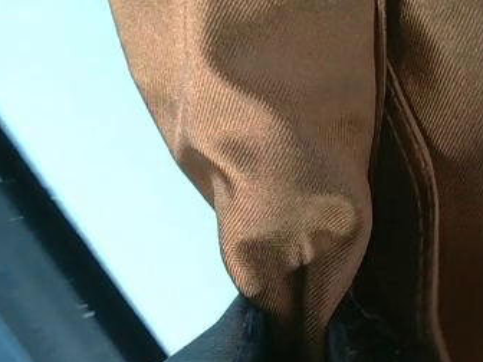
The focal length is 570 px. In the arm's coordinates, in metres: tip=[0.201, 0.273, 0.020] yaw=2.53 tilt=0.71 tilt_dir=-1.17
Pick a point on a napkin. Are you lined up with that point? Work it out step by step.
Napkin: pixel (295, 233)
Spot straight below the gripper: (323, 251)
Offset right in the image: about 0.018 m (measured parallel to the ground, though from here the point appears left of the landing spot)
Offset up in the image: about 0.032 m
Image right, in the arm's axes = (cos(yaw), sin(yaw)) = (cos(2.53), sin(2.53)) = (-0.819, 0.574)
Image up, in the arm's axes = (-sin(yaw), cos(yaw)) = (-0.574, -0.819)
Move = offset right * image right + offset up * image up = 0.018 * (-0.819, 0.574) + 0.032 * (-0.574, -0.819) = (-0.033, -0.016) m
Target = tip + move = (0.201, 0.273) + (-0.033, -0.016) = (0.168, 0.257) m
Length of the move = sqrt((-0.033)^2 + (-0.016)^2) = 0.037 m
Lined up (within 0.02 m)? 0.037 >= 0.02, so no
